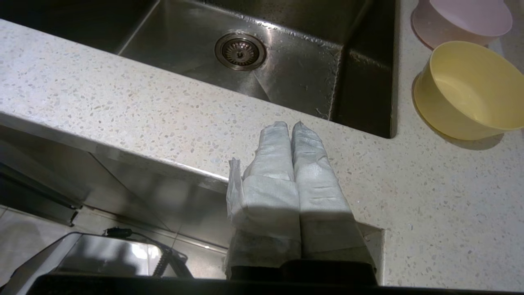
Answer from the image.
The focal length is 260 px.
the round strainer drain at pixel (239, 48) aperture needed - 11.4 centimeters
